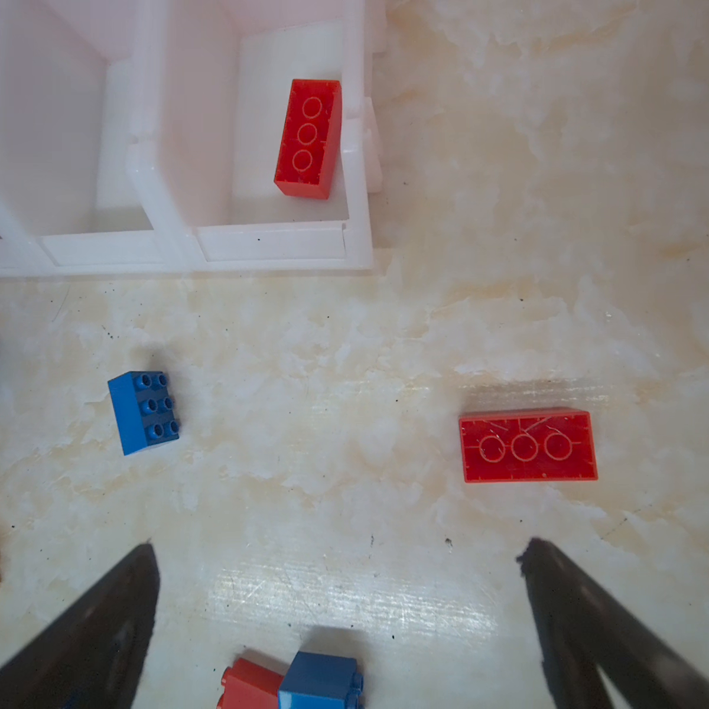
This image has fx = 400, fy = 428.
- Is the red lego located at (534, 444) farther from the left or right edge of the photo?
= left
- Nudging the red lego located at (534, 444) so it sits further from the image's vertical centre line means moving it which way, left or right?
= right
